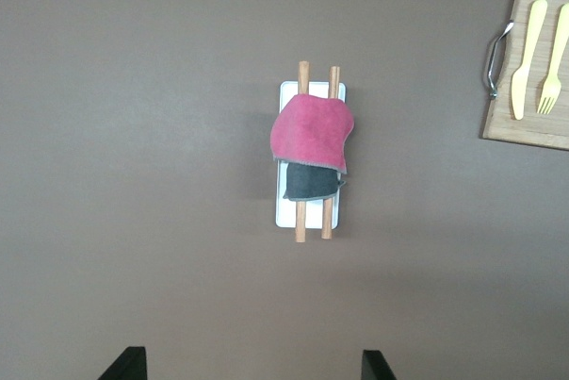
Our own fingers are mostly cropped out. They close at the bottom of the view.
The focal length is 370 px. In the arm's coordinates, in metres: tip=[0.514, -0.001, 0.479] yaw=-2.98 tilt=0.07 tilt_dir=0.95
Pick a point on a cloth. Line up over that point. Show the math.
Cloth: pixel (311, 129)
Spot straight below the gripper: (285, 228)
Offset right in the image ≈ 0.042 m
Offset up in the image ≈ 0.150 m
Image right, in the arm's axes = (cos(yaw), sin(yaw)) = (cos(-2.98), sin(-2.98)) = (-0.987, -0.161)
Image up, in the arm's axes = (-sin(yaw), cos(yaw)) = (0.161, -0.987)
Move = offset right · image right + offset up · image up = 0.042 · (-0.987, -0.161) + 0.150 · (0.161, -0.987) = (-0.017, -0.155) m
New position = tip + move = (0.514, -0.001) + (-0.017, -0.155) = (0.497, -0.156) m
Distance to move = √((-0.017)² + (-0.155)²) = 0.156 m
Lined up to begin with (within 0.02 m)? 0.156 ≥ 0.02, so no
